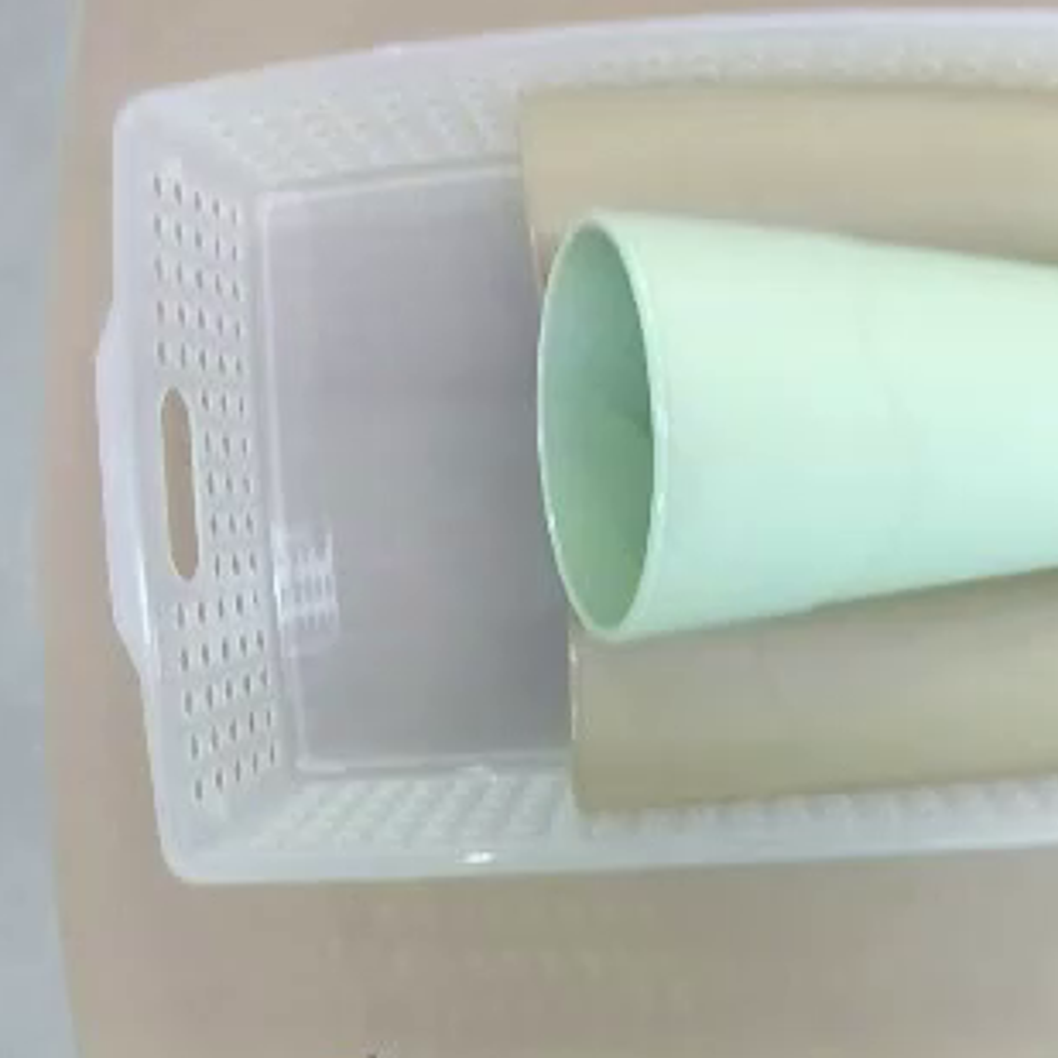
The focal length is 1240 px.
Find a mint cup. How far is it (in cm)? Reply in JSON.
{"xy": [789, 419], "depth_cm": 21.7}
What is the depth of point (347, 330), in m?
0.36
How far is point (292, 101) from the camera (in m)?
0.28
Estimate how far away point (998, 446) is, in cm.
23.9
